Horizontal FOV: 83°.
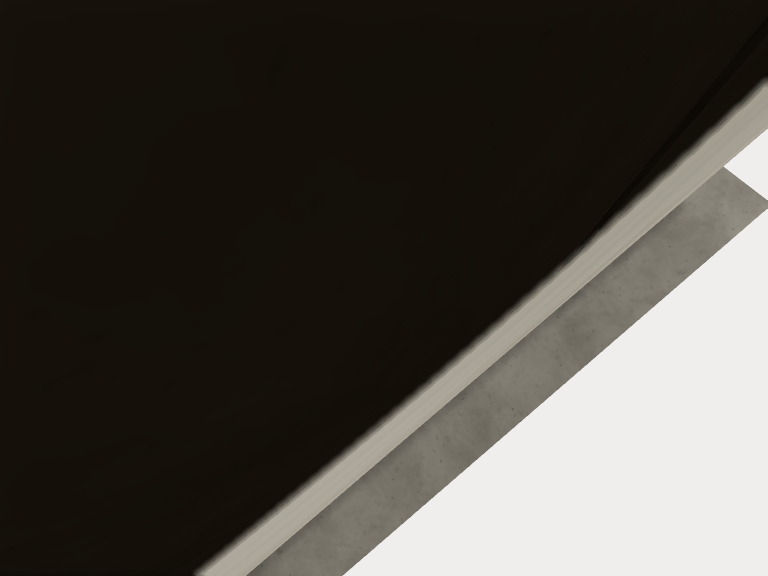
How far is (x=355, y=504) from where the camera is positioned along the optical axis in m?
1.862

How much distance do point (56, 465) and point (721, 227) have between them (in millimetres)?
2358

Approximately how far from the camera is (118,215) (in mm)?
129

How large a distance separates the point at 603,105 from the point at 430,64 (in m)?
0.267

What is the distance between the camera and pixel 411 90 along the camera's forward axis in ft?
0.577

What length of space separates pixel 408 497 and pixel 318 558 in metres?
0.458

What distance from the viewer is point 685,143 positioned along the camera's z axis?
1.081 meters

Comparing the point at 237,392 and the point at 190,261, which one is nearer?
the point at 190,261

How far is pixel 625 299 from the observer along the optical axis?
1882mm

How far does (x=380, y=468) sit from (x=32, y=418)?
1856 mm

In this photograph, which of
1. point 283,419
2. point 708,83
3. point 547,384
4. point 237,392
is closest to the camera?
point 237,392

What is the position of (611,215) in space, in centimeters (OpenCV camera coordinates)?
(66.7, -21.3, 127.7)

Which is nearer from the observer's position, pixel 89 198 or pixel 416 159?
pixel 89 198

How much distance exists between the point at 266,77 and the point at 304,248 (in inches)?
3.98

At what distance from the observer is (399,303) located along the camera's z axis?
429mm

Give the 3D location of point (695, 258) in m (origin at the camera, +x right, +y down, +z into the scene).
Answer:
(1.341, -0.127, 1.875)

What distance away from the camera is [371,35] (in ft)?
0.458

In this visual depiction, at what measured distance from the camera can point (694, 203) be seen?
76.00 inches

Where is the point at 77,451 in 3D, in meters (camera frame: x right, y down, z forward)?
(-0.158, 0.084, 0.225)

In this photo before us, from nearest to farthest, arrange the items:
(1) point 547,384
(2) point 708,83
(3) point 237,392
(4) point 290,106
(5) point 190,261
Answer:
(4) point 290,106, (5) point 190,261, (3) point 237,392, (2) point 708,83, (1) point 547,384

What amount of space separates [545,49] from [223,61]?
0.179 meters

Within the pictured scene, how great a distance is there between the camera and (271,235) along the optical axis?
190 mm

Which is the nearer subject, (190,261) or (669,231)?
(190,261)
